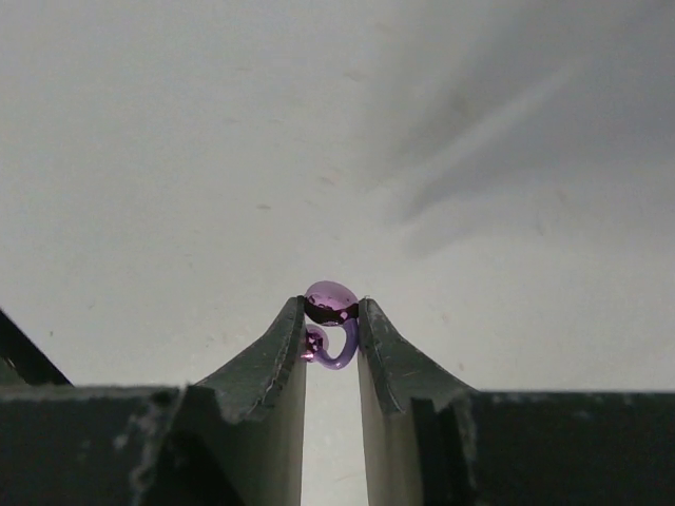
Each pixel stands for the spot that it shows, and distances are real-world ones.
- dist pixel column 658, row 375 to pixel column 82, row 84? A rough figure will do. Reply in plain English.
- Best guess: 259 mm.
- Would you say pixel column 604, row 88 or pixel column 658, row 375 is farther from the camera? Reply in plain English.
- Pixel column 658, row 375 lies farther out.
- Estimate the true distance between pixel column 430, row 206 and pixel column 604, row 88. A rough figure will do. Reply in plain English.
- Best guess: 68 mm.
